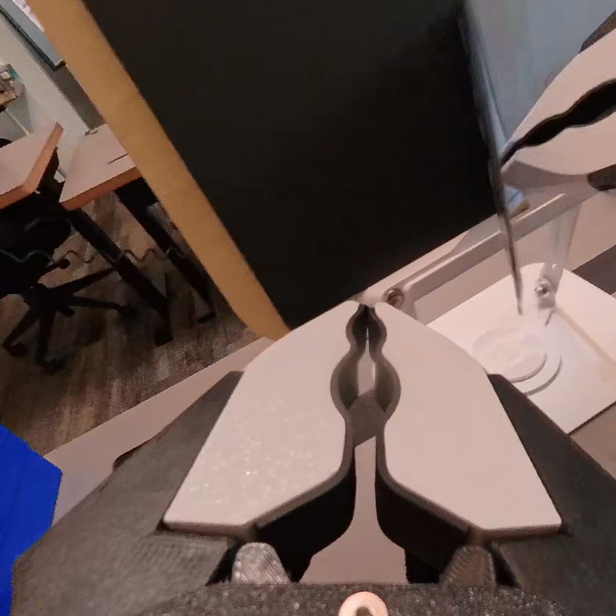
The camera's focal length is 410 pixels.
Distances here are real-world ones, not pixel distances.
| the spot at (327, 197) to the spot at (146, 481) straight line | 17.3 cm. |
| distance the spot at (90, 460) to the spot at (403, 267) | 43.0 cm. |
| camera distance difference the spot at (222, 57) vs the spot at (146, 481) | 13.0 cm. |
